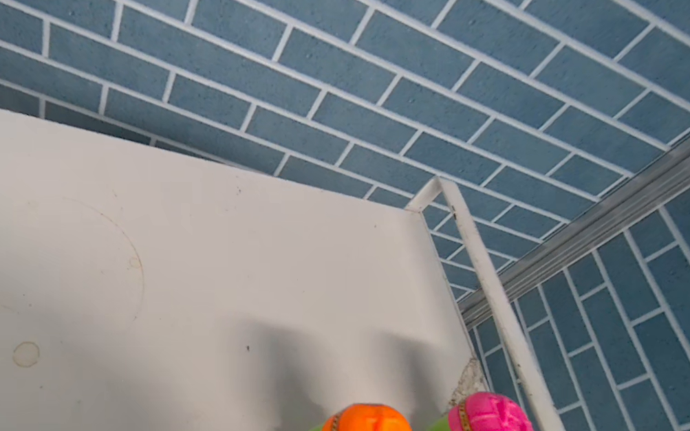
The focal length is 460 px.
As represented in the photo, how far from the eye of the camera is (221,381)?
15.3cm

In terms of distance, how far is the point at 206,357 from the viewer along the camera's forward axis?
0.155 metres

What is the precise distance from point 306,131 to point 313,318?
0.390 metres

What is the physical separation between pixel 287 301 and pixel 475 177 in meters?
0.508

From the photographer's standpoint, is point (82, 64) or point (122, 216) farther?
point (82, 64)

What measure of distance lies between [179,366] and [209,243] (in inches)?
2.20

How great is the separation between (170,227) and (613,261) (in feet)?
2.223

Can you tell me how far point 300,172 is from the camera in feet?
1.980

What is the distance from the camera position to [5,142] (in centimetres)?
16.1

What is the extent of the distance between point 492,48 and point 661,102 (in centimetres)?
21.8

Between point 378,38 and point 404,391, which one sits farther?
point 378,38

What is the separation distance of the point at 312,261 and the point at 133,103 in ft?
1.235

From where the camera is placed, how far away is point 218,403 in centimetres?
14.7

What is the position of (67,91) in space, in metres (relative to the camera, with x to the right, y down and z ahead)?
(-0.294, -0.126, 0.468)

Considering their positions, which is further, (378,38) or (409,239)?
(378,38)

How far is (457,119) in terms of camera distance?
1.945 ft

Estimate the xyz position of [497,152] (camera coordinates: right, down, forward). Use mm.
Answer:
(168, -60, 642)

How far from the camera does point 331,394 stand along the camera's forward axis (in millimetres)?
176

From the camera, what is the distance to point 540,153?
0.656 m

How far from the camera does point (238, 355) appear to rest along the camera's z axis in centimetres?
16.3

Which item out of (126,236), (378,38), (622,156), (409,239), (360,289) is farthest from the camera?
(622,156)

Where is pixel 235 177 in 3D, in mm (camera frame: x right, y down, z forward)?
(-53, -16, 222)

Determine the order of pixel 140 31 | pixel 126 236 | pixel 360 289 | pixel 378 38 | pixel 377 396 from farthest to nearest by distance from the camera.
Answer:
pixel 378 38
pixel 140 31
pixel 360 289
pixel 377 396
pixel 126 236
